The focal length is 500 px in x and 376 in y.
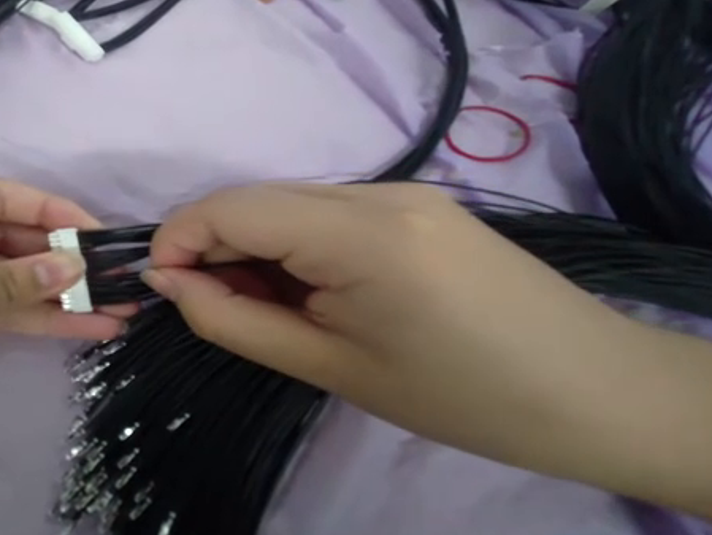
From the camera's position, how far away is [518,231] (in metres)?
0.230

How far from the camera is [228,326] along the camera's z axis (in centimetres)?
13.4

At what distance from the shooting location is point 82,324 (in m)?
0.137

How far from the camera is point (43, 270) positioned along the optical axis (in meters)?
0.120

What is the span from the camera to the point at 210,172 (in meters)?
0.190

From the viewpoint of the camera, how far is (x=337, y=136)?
0.741 ft

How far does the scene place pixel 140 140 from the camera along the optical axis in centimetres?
18.1

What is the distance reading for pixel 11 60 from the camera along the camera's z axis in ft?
0.549

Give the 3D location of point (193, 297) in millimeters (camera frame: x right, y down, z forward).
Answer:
(-38, 13, 136)

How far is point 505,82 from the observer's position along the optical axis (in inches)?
10.68
